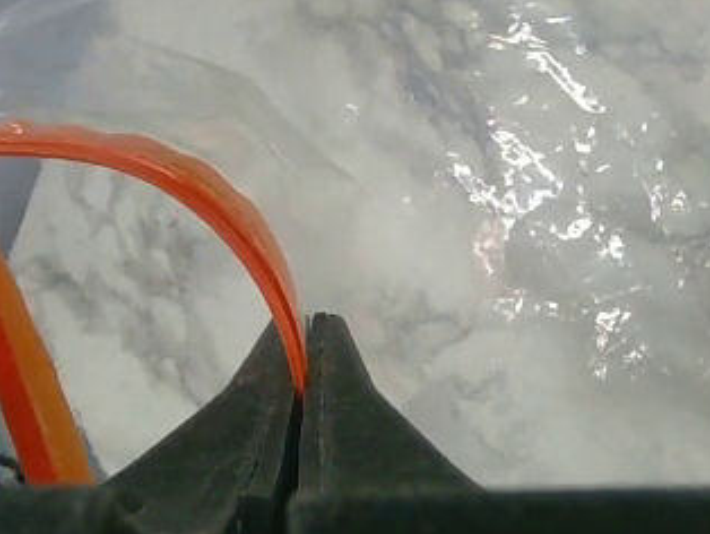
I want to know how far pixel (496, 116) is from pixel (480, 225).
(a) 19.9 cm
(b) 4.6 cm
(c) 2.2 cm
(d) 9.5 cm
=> (b)
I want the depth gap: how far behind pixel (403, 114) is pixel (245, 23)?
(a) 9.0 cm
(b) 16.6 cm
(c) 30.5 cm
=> (a)
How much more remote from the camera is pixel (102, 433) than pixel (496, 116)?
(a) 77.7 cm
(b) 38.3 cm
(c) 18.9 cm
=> (c)
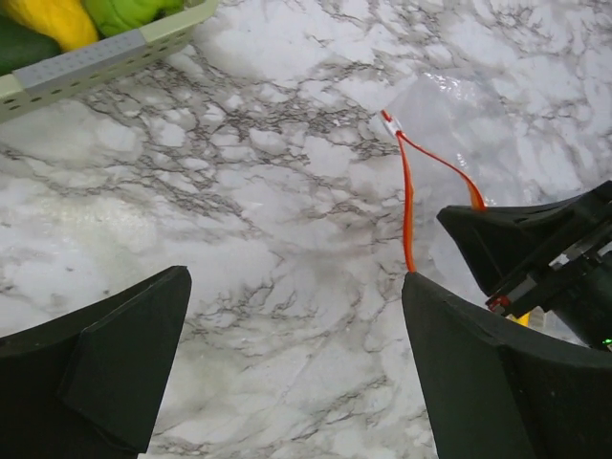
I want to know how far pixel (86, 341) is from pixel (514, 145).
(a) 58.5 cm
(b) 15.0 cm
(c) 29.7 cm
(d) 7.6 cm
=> (a)
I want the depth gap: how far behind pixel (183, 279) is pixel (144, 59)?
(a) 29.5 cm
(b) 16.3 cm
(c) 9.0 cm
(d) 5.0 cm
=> (b)
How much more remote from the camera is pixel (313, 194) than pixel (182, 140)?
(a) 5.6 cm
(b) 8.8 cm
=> (a)
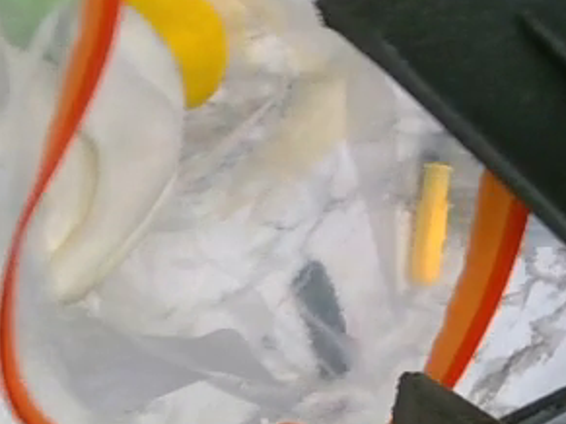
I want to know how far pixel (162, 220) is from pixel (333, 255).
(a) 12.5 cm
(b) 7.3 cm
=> (a)
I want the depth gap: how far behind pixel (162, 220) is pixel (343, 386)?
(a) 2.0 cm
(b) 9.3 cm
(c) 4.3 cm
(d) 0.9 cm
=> (b)
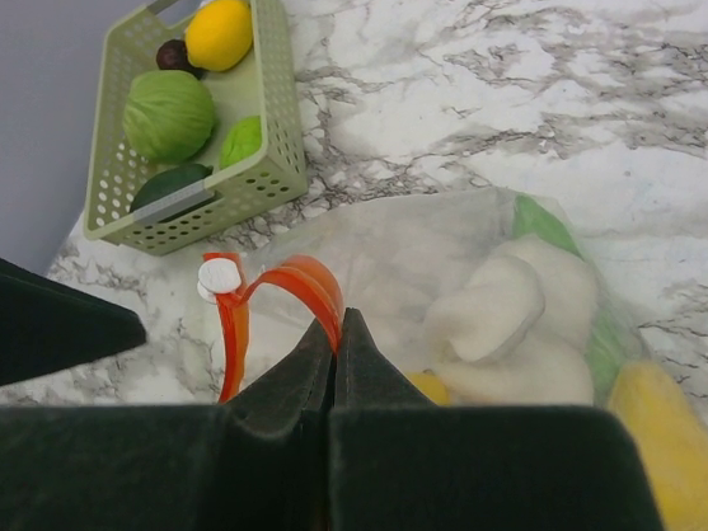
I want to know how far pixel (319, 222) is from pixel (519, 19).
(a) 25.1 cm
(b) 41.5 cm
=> (a)
